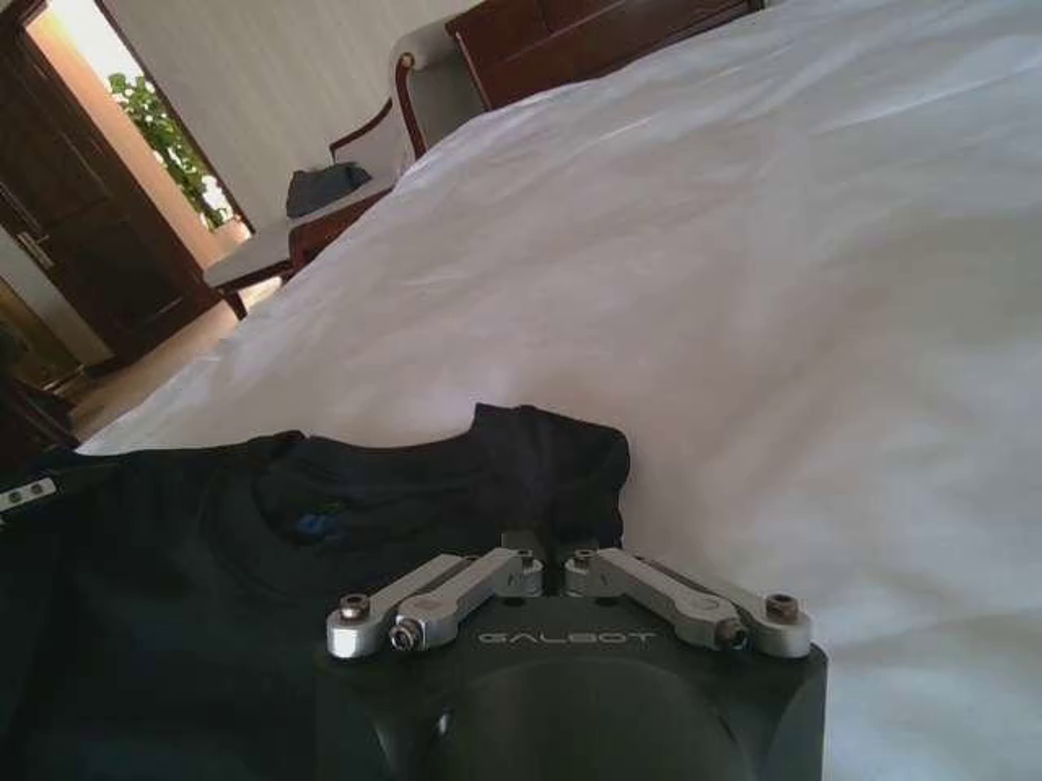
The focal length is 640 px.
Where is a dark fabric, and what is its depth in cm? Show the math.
Location: (313, 187)
Edge pixels: (287, 199), (359, 166)
Apparent span = √((359 - 287)² + (199 - 166)²) = 79 px
Actual span ≈ 45.4 cm
Distance = focal length · actual span / apparent span = 640 · 45.4 / 79 = 367.8 cm
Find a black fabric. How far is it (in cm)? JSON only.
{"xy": [168, 593], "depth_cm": 28.8}
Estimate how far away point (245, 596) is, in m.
0.27
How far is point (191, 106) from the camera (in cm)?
382.7
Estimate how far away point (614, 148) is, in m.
0.64
